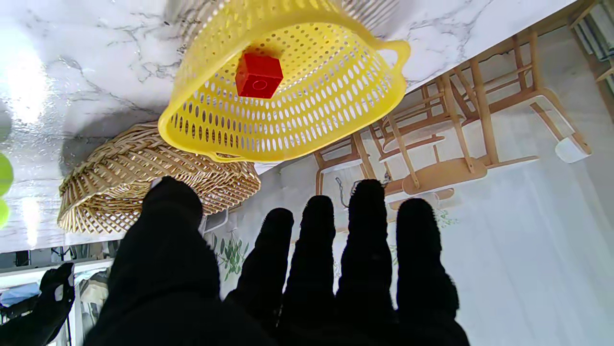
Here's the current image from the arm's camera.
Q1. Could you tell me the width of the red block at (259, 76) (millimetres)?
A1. 40 mm

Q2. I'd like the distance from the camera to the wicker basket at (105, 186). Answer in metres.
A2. 0.250 m

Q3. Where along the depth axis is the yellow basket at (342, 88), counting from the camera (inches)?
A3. 9.9 in

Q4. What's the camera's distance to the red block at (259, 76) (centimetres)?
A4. 21.4 cm

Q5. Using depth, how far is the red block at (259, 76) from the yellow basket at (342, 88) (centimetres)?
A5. 8.3 cm

